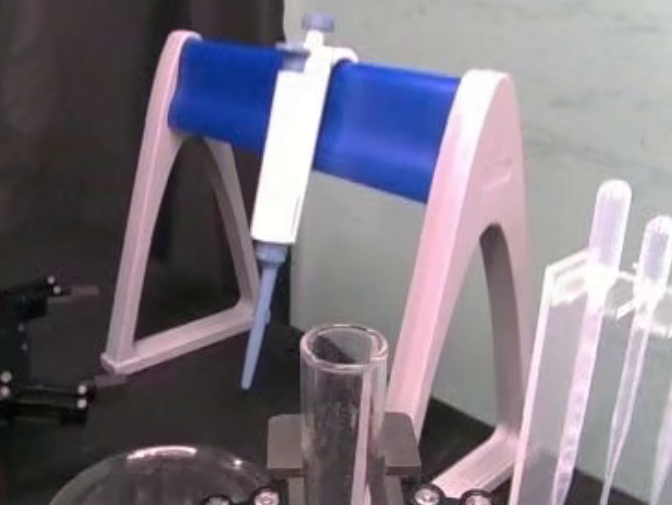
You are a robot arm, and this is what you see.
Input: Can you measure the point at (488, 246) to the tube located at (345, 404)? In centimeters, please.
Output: Estimated: 30.0 centimeters.
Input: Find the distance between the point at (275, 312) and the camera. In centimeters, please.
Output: Maybe 107.9 centimeters.
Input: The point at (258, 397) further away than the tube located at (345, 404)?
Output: Yes
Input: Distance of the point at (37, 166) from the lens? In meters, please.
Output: It's about 0.852 meters away.
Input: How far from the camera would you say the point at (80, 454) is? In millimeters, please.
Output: Estimated at 503 millimeters.
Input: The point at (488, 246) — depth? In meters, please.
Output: Depth: 0.426 meters.
